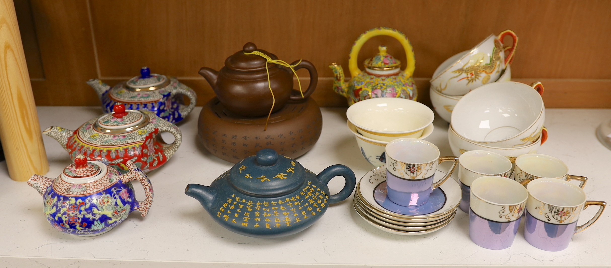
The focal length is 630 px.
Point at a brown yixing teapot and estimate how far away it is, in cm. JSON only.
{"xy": [256, 82], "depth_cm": 76.0}
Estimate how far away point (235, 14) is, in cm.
92.5
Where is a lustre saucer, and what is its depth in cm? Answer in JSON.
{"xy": [380, 178], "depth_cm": 72.4}
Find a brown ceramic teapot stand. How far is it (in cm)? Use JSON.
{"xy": [251, 132], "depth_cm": 76.6}
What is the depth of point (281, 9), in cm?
92.1
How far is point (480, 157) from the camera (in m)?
0.72
